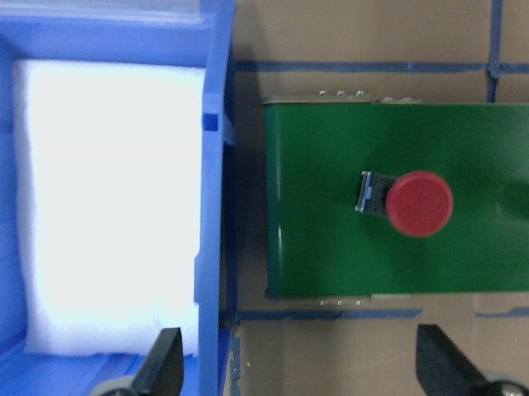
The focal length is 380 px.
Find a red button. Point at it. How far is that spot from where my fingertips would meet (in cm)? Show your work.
Where the fingertips would meet: at (296, 336), depth ≈ 16.0 cm
Red button: at (419, 201), depth ≈ 25.5 cm
Ahead = object depth - fingertip depth = 25.5 - 16.0 = 9.5 cm
Right of the fingertips ≈ 8.9 cm
Down from the fingertips ≈ -5.6 cm
Straight-line distance = √(ahead² + right² + down²) = √(9.5² + 8.9² + (-5.6)²) = 14.2 cm
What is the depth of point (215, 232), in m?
0.22
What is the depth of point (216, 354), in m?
0.23
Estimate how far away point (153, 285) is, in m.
0.33
